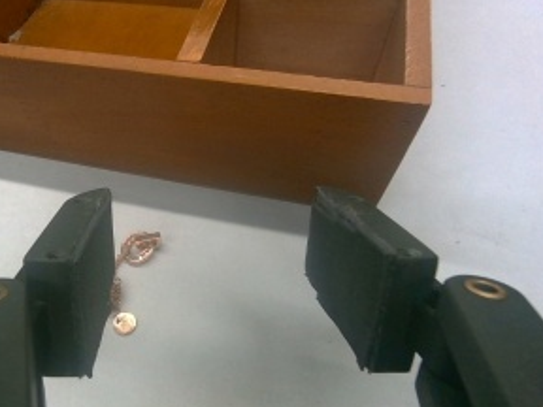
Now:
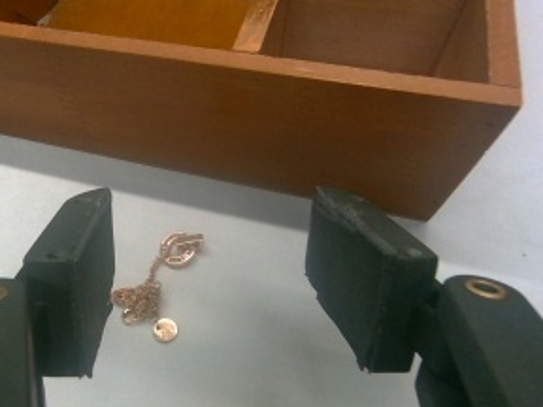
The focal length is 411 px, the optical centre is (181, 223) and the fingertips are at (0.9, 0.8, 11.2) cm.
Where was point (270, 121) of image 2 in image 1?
[216, 125]
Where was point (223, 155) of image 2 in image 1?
[178, 158]
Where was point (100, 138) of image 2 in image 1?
[65, 146]
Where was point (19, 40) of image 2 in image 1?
out of view
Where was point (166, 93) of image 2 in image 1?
[120, 101]
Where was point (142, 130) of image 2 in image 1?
[102, 137]
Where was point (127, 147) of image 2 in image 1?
[90, 154]
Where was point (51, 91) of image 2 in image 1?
[16, 102]
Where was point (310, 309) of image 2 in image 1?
[281, 305]
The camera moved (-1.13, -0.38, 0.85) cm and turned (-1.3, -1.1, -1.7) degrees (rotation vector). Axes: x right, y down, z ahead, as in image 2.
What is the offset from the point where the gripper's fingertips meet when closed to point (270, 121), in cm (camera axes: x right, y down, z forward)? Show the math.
In image 1: (216, 125)
Lens distortion: small
With the camera's turn undone = (216, 125) rotated by (1.3, 1.1, 1.7) degrees = (227, 116)
Shift in x = 227 − 270 = -43 px
Pixels from centre = 227 − 181 = 46 px
Depth = (focal length × move right − pixels from centre × move ahead) / shift = (411 × (-1.13) − 46 × 0.85) / (-43) = (-464.43 − 39.1) / (-43) = -503.53 / (-43) = 11.7 cm
Right of the camera = (x − centre x) × depth / focal length = (270 − 181) × 11.7 / 411 = 2.5 cm
Down from the camera = (y − centre y) × depth / focal length = (121 − 223) × 11.7 / 411 = -2.9 cm
Offset = (right, down, depth) − fingertips = (2.5, -2.9, 11.7) − (0.9, 0.8, 11.2) = (1.6, -3.7, 0.5) cm
Between the fingers? no
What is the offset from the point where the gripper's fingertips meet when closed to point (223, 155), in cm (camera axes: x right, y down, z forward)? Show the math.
In image 1: (178, 158)
Lens distortion: small
With the camera's turn undone = (178, 158) rotated by (1.3, 1.1, 1.7) degrees = (188, 148)
Shift in x = 188 − 223 = -35 px
Pixels from centre = 188 − 181 = 7 px
Depth = (focal length × move right − pixels from centre × move ahead) / shift = (411 × (-1.13) − 7 × 0.85) / (-35) = (-464.43 − 5.95) / (-35) = -470.38 / (-35) = 13.4 cm
Right of the camera = (x − centre x) × depth / focal length = (223 − 181) × 13.4 / 411 = 1.4 cm
Down from the camera = (y − centre y) × depth / focal length = (155 − 223) × 13.4 / 411 = -2.2 cm
Offset = (right, down, depth) − fingertips = (1.4, -2.2, 13.4) − (0.9, 0.8, 11.2) = (0.5, -3.0, 2.2) cm
Between the fingers? no
